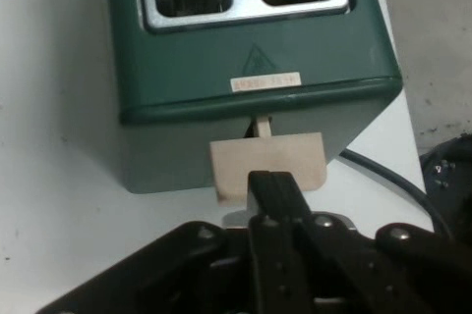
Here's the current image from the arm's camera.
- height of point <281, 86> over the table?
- 16.3 centimeters
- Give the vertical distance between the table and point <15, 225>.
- 0.0 centimeters
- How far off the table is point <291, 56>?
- 16.4 centimeters
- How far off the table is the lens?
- 40.1 centimeters
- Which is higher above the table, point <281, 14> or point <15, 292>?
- Point <281, 14>
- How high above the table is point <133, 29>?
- 16.2 centimeters
